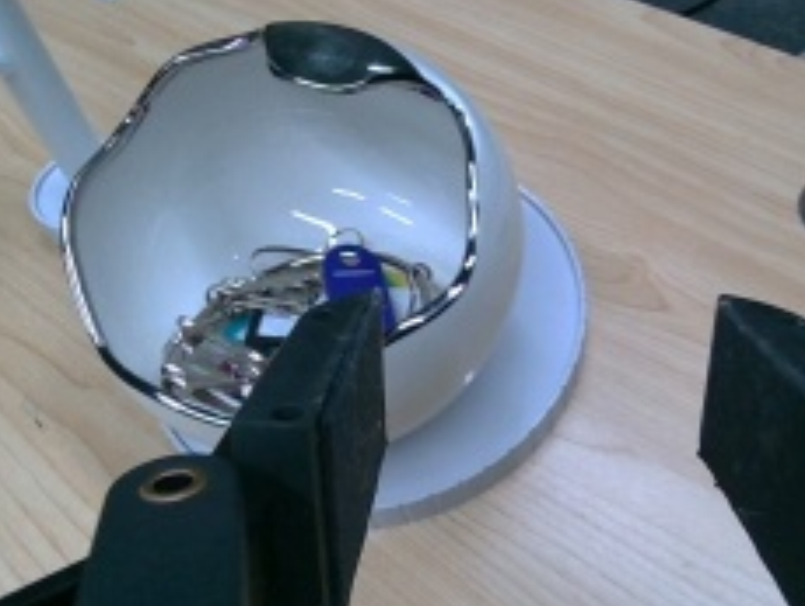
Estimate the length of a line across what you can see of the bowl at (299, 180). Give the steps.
Physical size ~ 13.3 cm
Opposite edges: (61, 245), (518, 219)
Apparent size = sqrt((518 - 61)**2 + (245 - 219)**2) = 458 px
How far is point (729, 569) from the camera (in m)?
0.242
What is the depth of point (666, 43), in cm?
39.3
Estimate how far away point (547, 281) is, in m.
0.293
